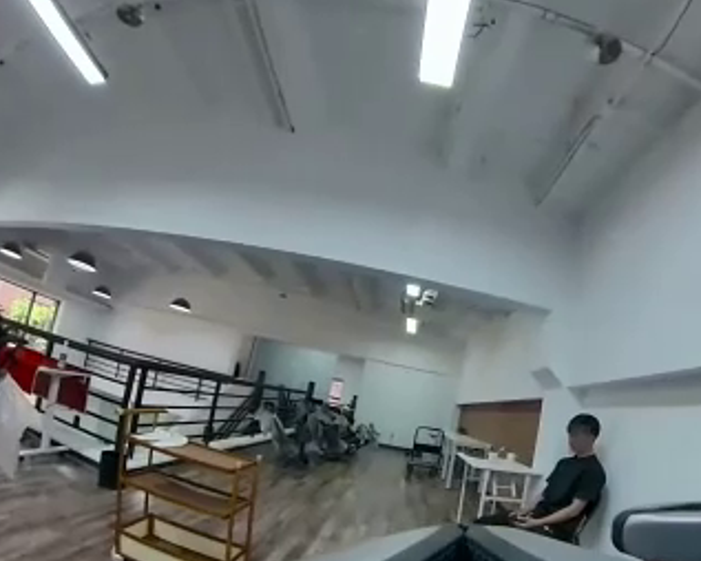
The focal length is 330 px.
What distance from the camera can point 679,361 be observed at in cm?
100.4

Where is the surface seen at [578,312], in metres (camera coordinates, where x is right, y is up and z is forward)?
(1.776, -0.183, 2.222)

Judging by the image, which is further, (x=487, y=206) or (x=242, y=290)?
(x=242, y=290)

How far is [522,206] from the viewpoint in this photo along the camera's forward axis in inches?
108.80

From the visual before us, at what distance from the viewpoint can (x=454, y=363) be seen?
221.19 inches

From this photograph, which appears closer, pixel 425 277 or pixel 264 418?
pixel 425 277

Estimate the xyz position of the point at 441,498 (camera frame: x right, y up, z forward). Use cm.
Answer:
(102.6, -276.8, 353.6)

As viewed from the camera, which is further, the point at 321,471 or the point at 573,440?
the point at 321,471

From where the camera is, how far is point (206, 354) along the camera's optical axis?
6.716 m

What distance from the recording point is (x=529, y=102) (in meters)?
2.141

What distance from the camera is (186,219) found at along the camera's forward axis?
3239 millimetres

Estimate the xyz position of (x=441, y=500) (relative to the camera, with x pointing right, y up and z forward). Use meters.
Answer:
(0.993, -2.714, 3.421)

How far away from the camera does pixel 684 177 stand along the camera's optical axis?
49.63 inches

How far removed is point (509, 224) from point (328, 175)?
1664 millimetres

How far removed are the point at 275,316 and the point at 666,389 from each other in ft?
20.130

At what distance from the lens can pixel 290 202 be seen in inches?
122.35

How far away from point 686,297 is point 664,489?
1024 mm

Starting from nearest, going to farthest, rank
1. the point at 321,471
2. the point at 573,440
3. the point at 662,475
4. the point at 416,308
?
the point at 662,475, the point at 573,440, the point at 321,471, the point at 416,308

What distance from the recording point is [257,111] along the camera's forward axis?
357.6 centimetres

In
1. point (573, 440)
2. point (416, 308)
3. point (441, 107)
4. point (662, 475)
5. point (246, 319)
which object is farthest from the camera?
point (246, 319)

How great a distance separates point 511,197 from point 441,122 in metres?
0.903

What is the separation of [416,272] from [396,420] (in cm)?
396.8

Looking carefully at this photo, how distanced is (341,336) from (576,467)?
4927 mm
